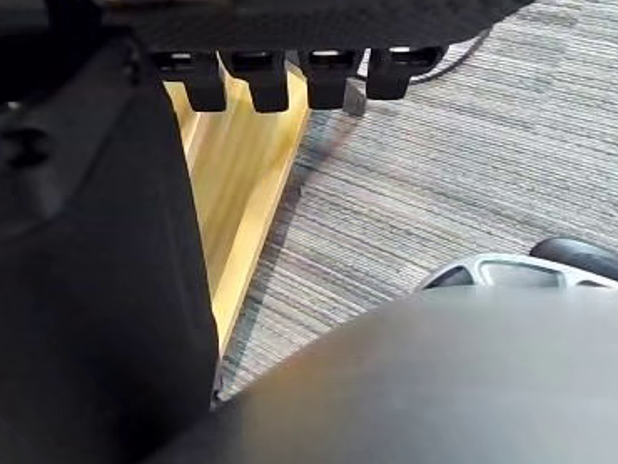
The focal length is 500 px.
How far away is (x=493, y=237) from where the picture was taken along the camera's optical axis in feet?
1.762

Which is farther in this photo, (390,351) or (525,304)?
(525,304)

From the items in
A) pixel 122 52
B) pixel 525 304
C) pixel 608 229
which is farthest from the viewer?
pixel 608 229

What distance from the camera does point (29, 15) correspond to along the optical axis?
0.154 feet

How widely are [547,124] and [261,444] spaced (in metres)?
0.531

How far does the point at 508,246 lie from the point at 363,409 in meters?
0.502

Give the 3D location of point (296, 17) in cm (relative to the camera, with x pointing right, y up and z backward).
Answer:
(-0.1, 2.6, -5.9)

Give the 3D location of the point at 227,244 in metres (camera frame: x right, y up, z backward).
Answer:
(-0.088, -0.013, -0.541)

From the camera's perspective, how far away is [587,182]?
503mm

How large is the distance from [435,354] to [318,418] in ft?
0.076

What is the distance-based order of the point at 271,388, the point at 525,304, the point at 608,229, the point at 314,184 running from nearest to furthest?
the point at 271,388 < the point at 525,304 < the point at 608,229 < the point at 314,184

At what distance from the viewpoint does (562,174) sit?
51.1 cm

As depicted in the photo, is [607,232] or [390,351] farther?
[607,232]

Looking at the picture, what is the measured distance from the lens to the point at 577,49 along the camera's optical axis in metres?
0.502

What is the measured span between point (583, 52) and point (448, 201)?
0.197 metres

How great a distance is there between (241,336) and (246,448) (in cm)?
60.4

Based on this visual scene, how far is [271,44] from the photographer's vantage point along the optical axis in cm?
6.6

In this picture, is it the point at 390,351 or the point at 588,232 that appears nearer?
the point at 390,351

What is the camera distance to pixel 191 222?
6.4 cm

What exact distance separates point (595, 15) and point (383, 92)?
0.495 m

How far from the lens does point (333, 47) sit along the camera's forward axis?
0.224 ft

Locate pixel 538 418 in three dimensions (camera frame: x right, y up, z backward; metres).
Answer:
(0.030, -0.024, -0.070)

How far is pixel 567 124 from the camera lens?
50.7 cm
